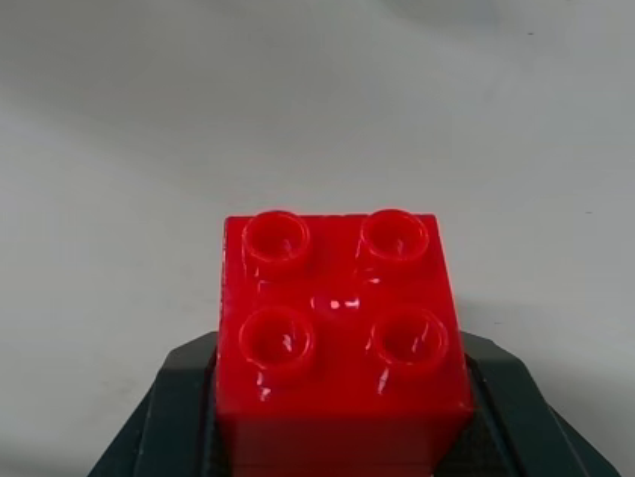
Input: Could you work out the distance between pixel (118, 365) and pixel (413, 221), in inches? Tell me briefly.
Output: In the real scene, pixel (118, 365) and pixel (413, 221) are separated by 2.3in, point to point.
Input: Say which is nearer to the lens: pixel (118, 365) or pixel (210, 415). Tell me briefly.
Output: In the comparison between pixel (118, 365) and pixel (210, 415), the closer to the camera is pixel (210, 415).
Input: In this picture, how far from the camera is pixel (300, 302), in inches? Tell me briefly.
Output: Pixel (300, 302) sits 3.0in from the camera.
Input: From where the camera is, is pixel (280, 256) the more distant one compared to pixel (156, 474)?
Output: Yep.
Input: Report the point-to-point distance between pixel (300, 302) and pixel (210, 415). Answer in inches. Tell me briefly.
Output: The real-world distance between pixel (300, 302) and pixel (210, 415) is approximately 0.7in.
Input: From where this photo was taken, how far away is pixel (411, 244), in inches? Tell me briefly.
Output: Relative to the camera, pixel (411, 244) sits at a depth of 3.2in.
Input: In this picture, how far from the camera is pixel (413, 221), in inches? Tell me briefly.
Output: The depth of pixel (413, 221) is 3.2in.
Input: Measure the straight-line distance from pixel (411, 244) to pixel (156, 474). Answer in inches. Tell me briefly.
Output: As the crow flies, pixel (411, 244) to pixel (156, 474) is 1.7in.
